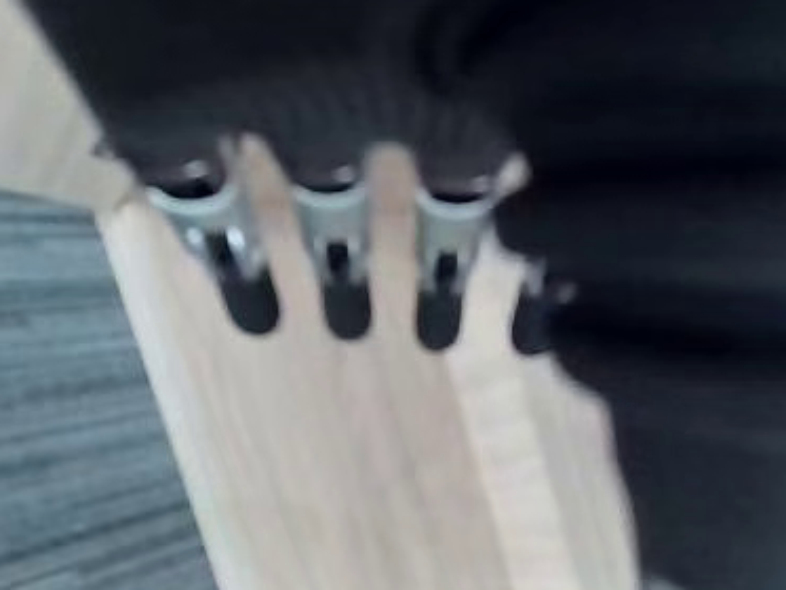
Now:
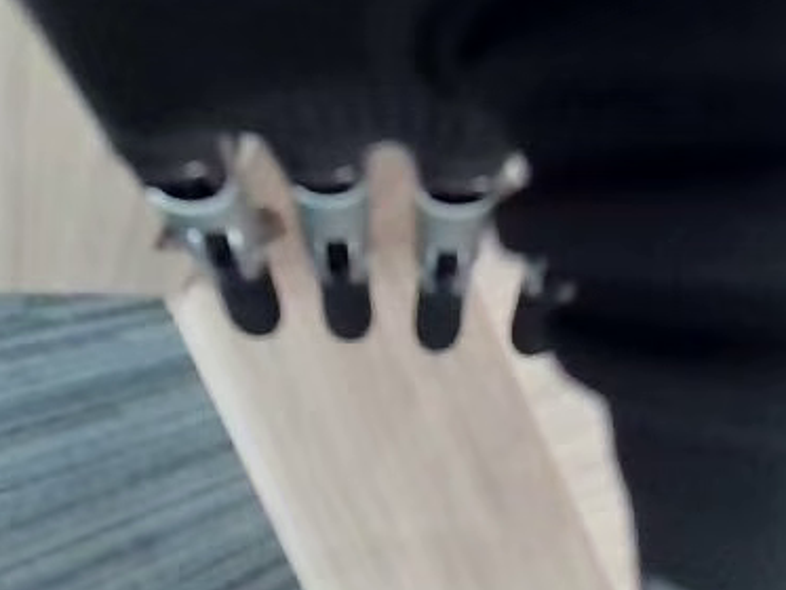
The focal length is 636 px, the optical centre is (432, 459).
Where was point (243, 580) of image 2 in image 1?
[139, 518]
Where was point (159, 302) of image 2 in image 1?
[88, 216]
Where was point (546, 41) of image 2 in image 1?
on the gripper
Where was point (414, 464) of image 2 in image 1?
[334, 427]
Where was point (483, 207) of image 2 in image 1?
on the gripper
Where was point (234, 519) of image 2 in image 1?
[139, 455]
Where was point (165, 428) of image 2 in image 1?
[77, 349]
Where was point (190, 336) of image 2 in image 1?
[116, 256]
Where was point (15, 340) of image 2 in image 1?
out of view
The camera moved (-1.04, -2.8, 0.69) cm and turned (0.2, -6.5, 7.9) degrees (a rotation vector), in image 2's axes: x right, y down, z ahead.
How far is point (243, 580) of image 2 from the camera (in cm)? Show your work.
Same point in image 1: (139, 518)
Lens distortion: small
Corrected for the turn = (139, 518) rotated by (-0.2, 6.5, -7.9) degrees = (233, 551)
Disparity in y = 551 - 580 = -29 px
Pixels from centre = 551 - 459 = 92 px
Depth = (focal length * move down - pixels from centre * move ahead) / disparity = (636 * (-2.8) - 92 * 0.69) / (-29) = (-1780.8 - 63.48) / (-29) = -1844.28 / (-29) = 63.6 cm
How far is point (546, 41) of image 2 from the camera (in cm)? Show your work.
Same point in image 1: it moves with the camera, so can't triangulate
Estimated depth ≈ 4.8 cm
